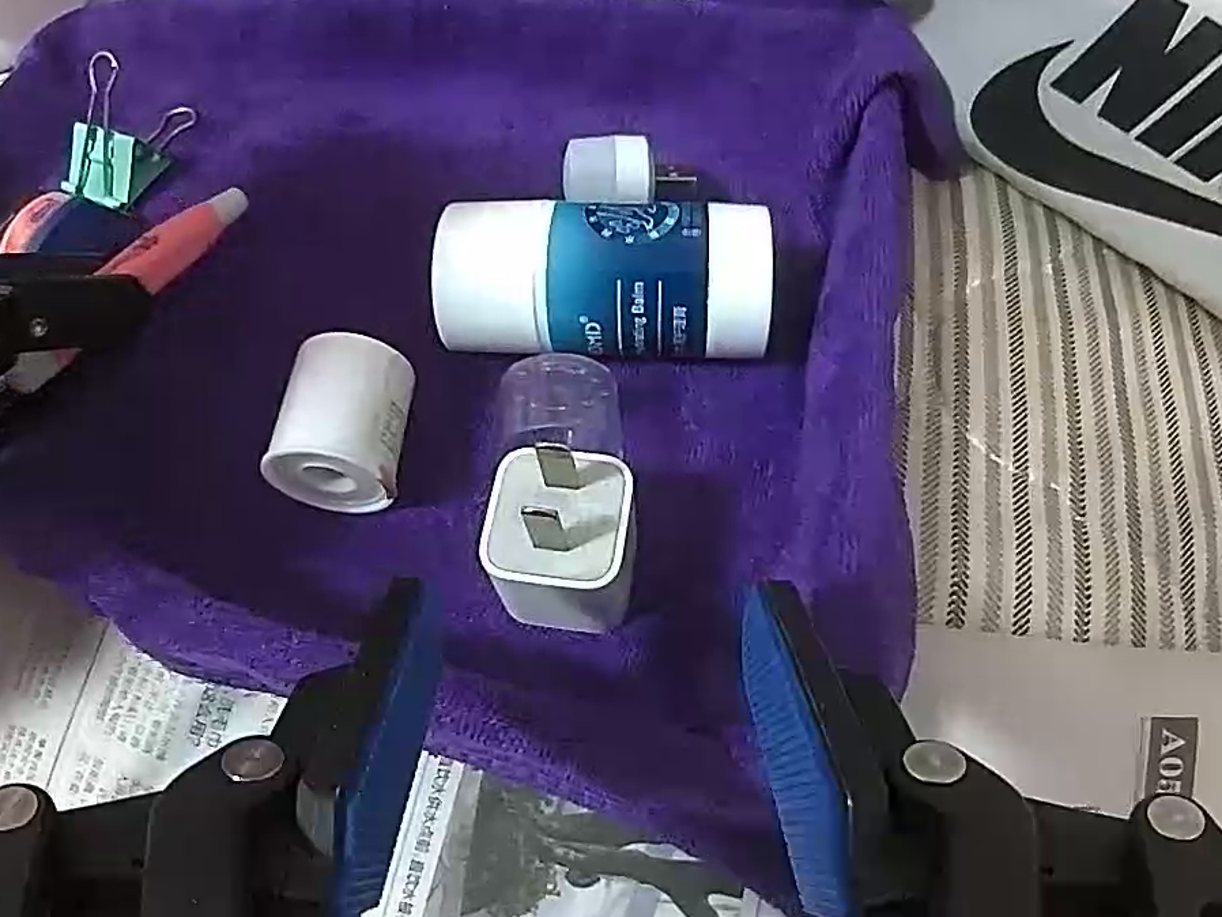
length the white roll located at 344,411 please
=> The real-world length of the white roll located at 344,411 comes to approximately 40 mm.
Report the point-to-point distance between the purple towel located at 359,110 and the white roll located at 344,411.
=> The segment joining the purple towel located at 359,110 and the white roll located at 344,411 has a length of 140 mm.
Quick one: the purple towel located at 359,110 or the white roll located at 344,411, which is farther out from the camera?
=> Comparing the purple towel located at 359,110 and the white roll located at 344,411, the more distant object is the purple towel.
